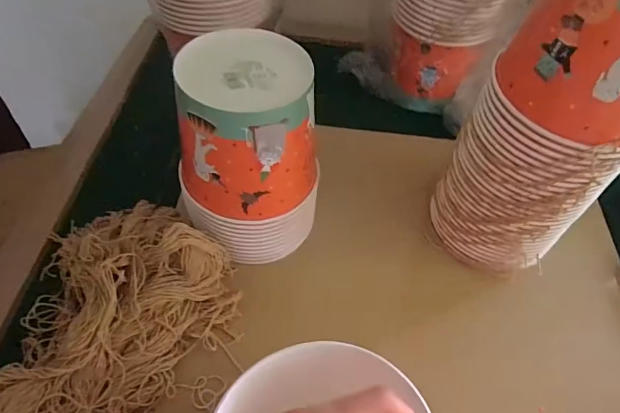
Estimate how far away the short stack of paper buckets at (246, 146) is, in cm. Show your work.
Edge pixels: (242, 29), (253, 264)
True span: about 25.9 cm
Apparent span = sqrt((253 - 242)^2 + (264 - 29)^2) = 235 px
Focal length: about 430 px
Distance from the camera = focal length * true span / apparent span = 430 * 25.9 / 235 = 47.4 cm
